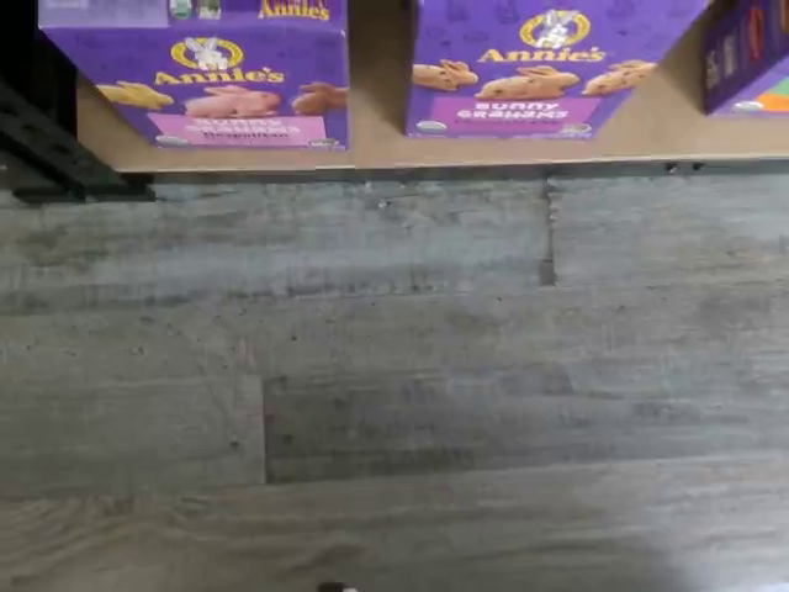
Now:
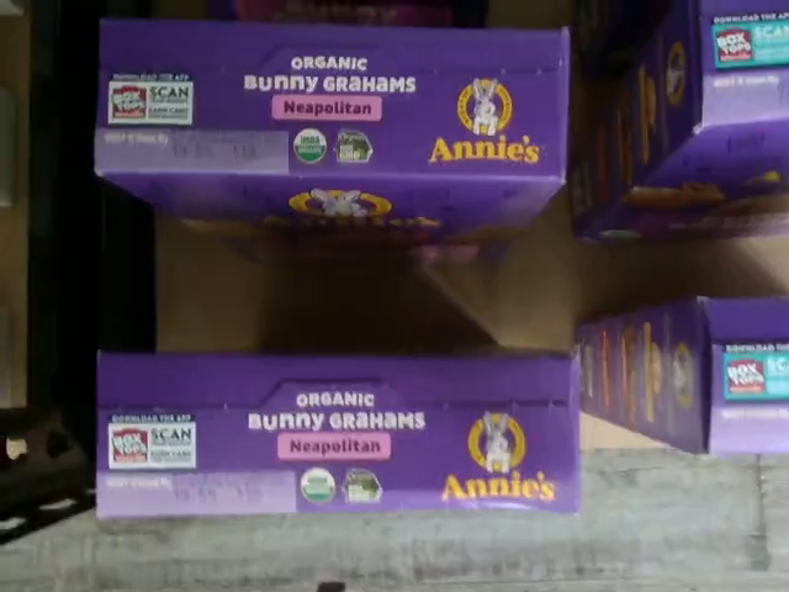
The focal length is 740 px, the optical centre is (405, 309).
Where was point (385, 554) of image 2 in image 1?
[266, 279]
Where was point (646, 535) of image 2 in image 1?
[465, 261]
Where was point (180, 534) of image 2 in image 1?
[96, 265]
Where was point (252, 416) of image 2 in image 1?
out of view
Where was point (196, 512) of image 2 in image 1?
[104, 28]
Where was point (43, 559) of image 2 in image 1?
out of view
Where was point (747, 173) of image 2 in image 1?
out of view
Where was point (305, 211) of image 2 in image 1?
out of view
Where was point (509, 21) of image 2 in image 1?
out of view
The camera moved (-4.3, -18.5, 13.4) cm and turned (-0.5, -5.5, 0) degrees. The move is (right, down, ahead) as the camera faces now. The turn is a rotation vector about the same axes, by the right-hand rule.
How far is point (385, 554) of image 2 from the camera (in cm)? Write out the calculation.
In image 1: (266, 279)
Lens distortion: small
Without the rotation = (266, 279) rotated by (0.5, 5.5, 0) degrees = (338, 273)
Shift in y = 273 − 554 = -281 px
Pixels from centre = 273 − 309 = -36 px
Depth = (focal length × move down − pixels from centre × move ahead) / shift = (740 × (-18.5) − (-36) × 13.4) / (-281) = (-13690 − (-482.4)) / (-281) = -13207.6 / (-281) = 47.0 cm
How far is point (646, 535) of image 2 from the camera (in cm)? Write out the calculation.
In image 1: (465, 261)
Lens distortion: small
Without the rotation = (465, 261) rotated by (0.5, 5.5, 0) degrees = (537, 254)
Shift in y = 254 − 535 = -281 px
Pixels from centre = 254 − 309 = -55 px
Depth = (focal length × move down − pixels from centre × move ahead) / shift = (740 × (-18.5) − (-55) × 13.4) / (-281) = (-13690 − (-737)) / (-281) = -12953 / (-281) = 46.1 cm
